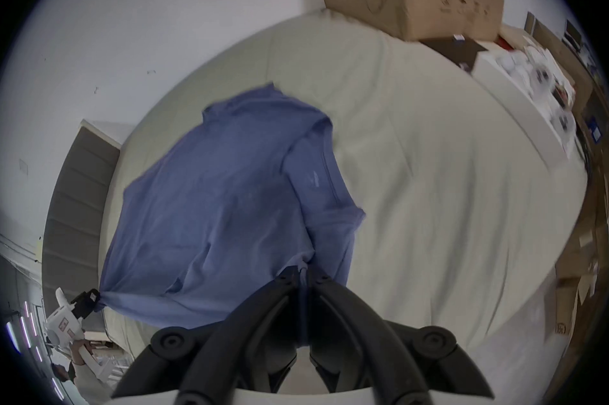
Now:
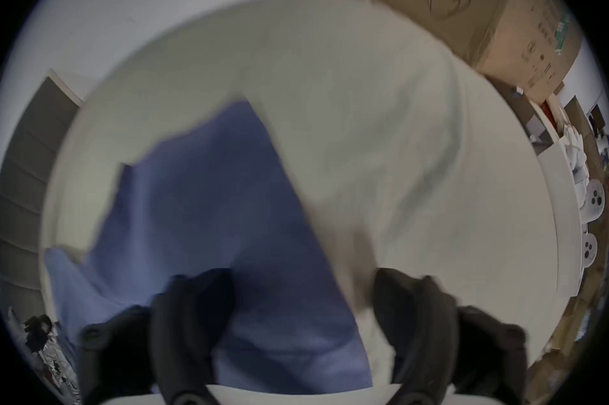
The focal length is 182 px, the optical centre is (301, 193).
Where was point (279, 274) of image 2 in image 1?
[301, 143]
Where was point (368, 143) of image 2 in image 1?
[328, 99]
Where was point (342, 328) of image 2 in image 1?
[329, 154]
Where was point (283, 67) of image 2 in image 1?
[288, 83]
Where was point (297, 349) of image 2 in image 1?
[313, 167]
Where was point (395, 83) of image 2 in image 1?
[341, 73]
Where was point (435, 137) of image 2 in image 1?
[361, 87]
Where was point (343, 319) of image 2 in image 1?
[329, 151]
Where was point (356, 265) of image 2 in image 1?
[329, 133]
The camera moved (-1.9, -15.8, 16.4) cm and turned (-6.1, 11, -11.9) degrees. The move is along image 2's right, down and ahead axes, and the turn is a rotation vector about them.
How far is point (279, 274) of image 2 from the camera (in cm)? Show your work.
Same point in image 1: (301, 143)
Lens distortion: small
Corrected for the turn = (301, 143) rotated by (6.1, -11, 11.9) degrees = (278, 118)
Parallax in y = 118 - 274 = -156 px
Pixels from centre = 118 - 193 = -75 px
Depth = (focal length * move down - pixels from centre * move ahead) / parallax = (182 * (-15.8) - (-75) * 16.4) / (-156) = (-2875.6 - (-1230)) / (-156) = -1645.6 / (-156) = 10.5 cm
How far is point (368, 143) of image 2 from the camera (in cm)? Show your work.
Same point in image 1: (328, 99)
Lens distortion: too large to triangulate
Depth ≈ 12.8 cm
